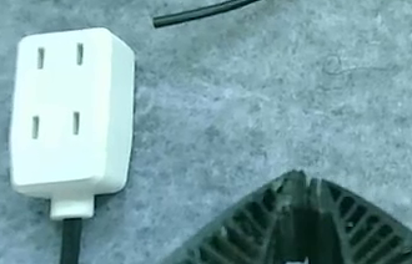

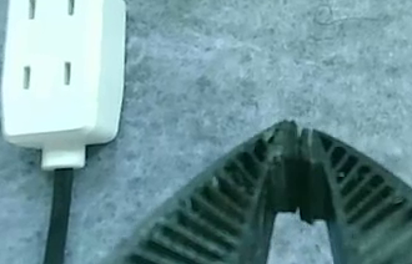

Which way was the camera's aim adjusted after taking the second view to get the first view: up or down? Up.
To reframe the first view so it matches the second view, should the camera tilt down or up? Down.
